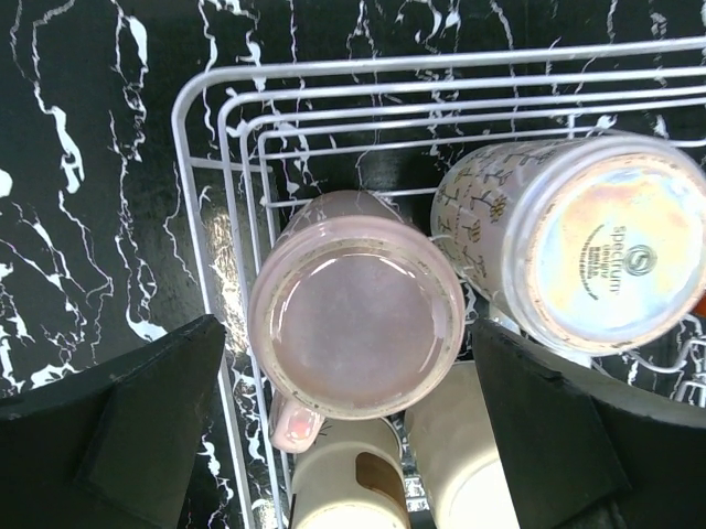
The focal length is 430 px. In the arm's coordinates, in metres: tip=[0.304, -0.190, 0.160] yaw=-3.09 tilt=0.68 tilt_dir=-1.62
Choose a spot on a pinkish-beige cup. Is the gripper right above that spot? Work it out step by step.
Pinkish-beige cup: at (355, 320)
Going straight down, the gripper lands at: (346, 313)
Offset right in the picture: about 0.004 m
Offset up in the picture: about -0.002 m
Picture right, in the arm's axes = (cos(yaw), sin(yaw)) = (cos(-3.09), sin(-3.09)) = (-0.999, -0.052)
Picture up, in the arm's axes = (-sin(yaw), cos(yaw)) = (0.052, -0.999)
Move = offset right * picture right + offset up * picture up = 0.004 * (-0.999, -0.052) + (-0.002) * (0.052, -0.999) = (-0.004, 0.002) m
Target = tip + move = (0.304, -0.190) + (-0.004, 0.002) = (0.300, -0.188) m
Length of the move = sqrt((-0.004)^2 + 0.002^2) = 0.004 m
Lined up (within 0.02 m)? 0.004 < 0.02, so yes
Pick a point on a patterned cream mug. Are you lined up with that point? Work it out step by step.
Patterned cream mug: at (574, 237)
Going straight down, the gripper lands at: (346, 313)
Offset right in the picture: about 0.082 m
Offset up in the picture: about 0.030 m
Picture right, in the arm's axes = (cos(yaw), sin(yaw)) = (cos(-3.09), sin(-3.09)) = (-0.999, -0.052)
Picture up, in the arm's axes = (-sin(yaw), cos(yaw)) = (0.052, -0.999)
Move = offset right * picture right + offset up * picture up = 0.082 * (-0.999, -0.052) + 0.030 * (0.052, -0.999) = (-0.080, -0.034) m
Target = tip + move = (0.304, -0.190) + (-0.080, -0.034) = (0.224, -0.224) m
Length of the move = sqrt((-0.080)^2 + (-0.034)^2) = 0.087 m
Lined up (within 0.02 m)? 0.087 >= 0.02, so no
